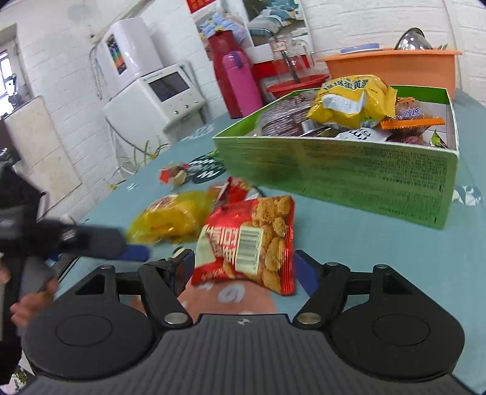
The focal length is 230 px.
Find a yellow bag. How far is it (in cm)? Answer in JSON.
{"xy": [169, 215], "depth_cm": 23.1}
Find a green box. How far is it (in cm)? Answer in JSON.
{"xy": [349, 170], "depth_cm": 17.0}
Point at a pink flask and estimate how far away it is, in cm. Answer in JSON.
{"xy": [240, 82], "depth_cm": 53.1}
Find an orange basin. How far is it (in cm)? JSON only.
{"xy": [391, 69], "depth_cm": 29.5}
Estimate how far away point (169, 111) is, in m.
0.737
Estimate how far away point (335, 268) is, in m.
0.088
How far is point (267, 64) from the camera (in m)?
0.637
